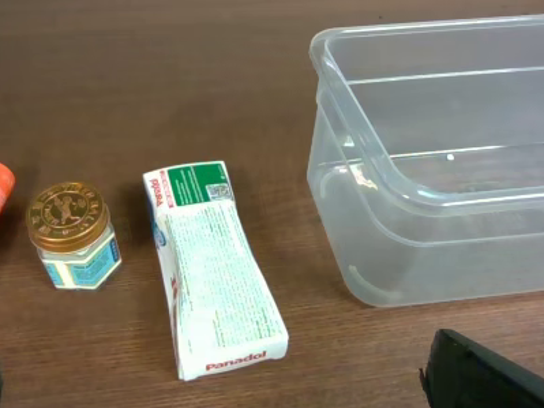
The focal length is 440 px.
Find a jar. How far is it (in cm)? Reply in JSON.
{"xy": [71, 232], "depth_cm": 21.6}
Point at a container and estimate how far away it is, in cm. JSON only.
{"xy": [480, 171], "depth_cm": 31.2}
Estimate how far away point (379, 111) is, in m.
0.285
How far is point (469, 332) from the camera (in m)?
0.234
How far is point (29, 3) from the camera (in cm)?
48.9
